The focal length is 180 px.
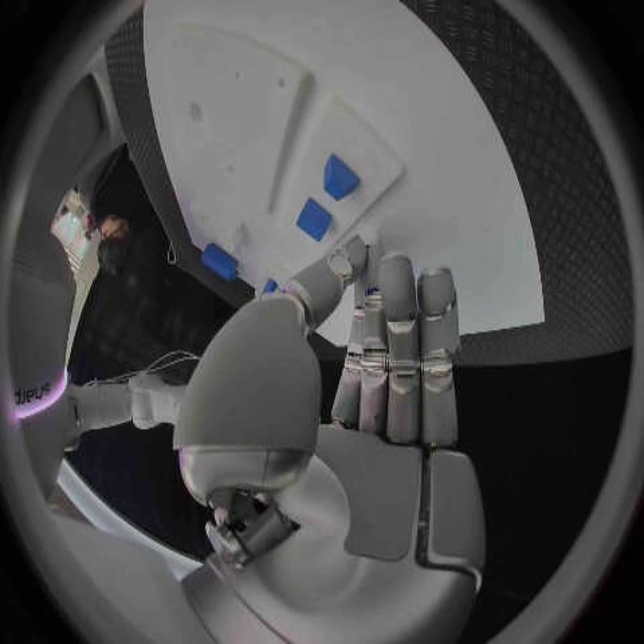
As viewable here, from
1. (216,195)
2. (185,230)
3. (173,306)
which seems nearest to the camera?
(216,195)

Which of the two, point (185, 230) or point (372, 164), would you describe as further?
point (185, 230)

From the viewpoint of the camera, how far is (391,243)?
0.451 feet

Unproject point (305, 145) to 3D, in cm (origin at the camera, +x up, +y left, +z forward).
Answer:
(9.2, 1.2, 9.9)

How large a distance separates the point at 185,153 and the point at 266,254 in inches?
5.36

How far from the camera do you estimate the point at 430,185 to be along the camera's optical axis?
89mm

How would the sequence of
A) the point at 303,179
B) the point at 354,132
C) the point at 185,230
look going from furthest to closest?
the point at 185,230 → the point at 303,179 → the point at 354,132

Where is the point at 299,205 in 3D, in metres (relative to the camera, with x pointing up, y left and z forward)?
(0.076, 0.019, 0.137)

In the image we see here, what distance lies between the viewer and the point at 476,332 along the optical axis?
0.164m

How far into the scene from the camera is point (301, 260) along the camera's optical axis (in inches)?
8.03

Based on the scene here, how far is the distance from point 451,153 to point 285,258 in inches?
7.27

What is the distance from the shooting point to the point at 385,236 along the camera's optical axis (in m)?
0.135

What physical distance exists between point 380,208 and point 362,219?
1.7 cm

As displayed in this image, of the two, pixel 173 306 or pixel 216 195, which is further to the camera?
pixel 173 306

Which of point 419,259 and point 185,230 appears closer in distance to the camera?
point 419,259

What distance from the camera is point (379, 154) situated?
0.083 m

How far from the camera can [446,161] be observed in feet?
0.242

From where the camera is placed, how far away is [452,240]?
109mm

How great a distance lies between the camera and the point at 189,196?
0.180 meters

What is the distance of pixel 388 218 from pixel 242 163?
123 millimetres

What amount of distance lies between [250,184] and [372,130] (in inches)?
4.39

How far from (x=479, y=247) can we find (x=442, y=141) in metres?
0.068

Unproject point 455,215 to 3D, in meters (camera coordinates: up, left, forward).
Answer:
(0.056, -0.086, 0.094)
